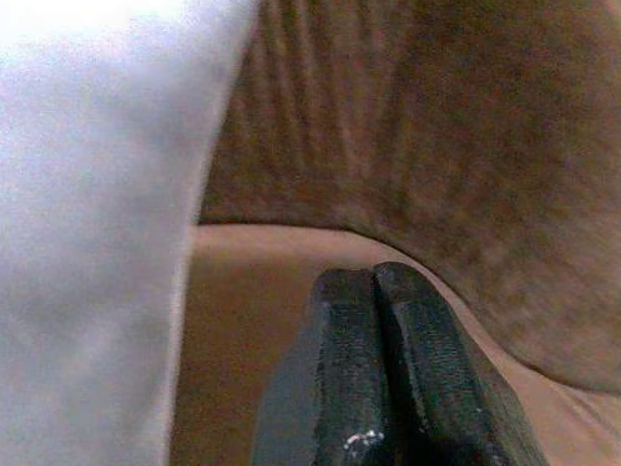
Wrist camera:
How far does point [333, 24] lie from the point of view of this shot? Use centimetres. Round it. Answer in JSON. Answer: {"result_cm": 48}
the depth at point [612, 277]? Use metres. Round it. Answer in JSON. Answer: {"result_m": 0.37}
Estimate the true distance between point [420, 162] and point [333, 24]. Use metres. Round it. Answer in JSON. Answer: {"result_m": 0.15}
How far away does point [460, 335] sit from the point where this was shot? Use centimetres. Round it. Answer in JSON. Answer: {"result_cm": 7}
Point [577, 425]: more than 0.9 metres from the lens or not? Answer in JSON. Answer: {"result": false}
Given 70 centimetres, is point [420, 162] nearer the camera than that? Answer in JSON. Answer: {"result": true}
